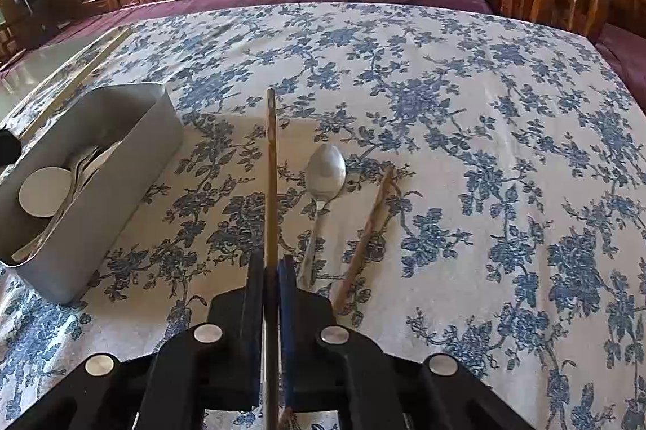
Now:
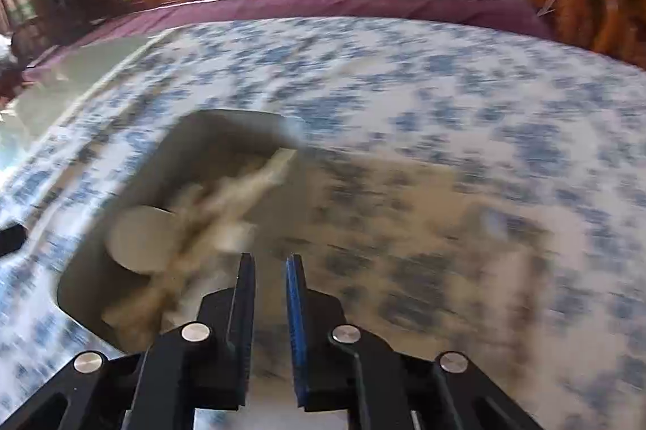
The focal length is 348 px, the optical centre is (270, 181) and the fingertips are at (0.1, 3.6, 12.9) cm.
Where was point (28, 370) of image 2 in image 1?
out of view
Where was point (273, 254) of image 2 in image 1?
[141, 199]
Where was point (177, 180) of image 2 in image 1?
[82, 146]
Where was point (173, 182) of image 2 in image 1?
[79, 148]
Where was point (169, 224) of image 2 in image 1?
[68, 180]
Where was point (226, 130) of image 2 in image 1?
[120, 102]
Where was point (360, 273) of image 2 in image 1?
[203, 210]
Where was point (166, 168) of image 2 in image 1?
[72, 137]
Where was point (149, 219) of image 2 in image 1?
[52, 176]
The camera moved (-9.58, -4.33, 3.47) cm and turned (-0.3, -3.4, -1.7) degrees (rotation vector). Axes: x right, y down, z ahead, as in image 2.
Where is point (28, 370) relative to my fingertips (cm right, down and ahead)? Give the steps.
Same point in image 1: out of view, so can't triangulate
Estimated depth ≈ 20.5 cm
Right of the camera ≈ -20.1 cm
Down from the camera ≈ 15.8 cm
From the fingertips = (right, down, depth) − fingertips = (-20.1, 15.8, 20.5) − (0.1, 3.6, 12.9) = (-20.2, 12.2, 7.6) cm
Between the fingers? no
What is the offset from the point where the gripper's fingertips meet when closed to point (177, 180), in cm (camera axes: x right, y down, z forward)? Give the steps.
Same point in image 1: (82, 146)
Lens distortion: too large to triangulate
Estimated depth ≈ 31.0 cm
Right of the camera = (x − centre x) × depth / focal length = (177 − 270) × 31.0 / 348 = -8.3 cm
Down from the camera = (y − centre y) × depth / focal length = (180 − 181) × 31.0 / 348 = -0.1 cm
From the fingertips = (right, down, depth) − fingertips = (-8.3, -0.1, 31.0) − (0.1, 3.6, 12.9) = (-8.4, -3.7, 18.1) cm
Between the fingers? no
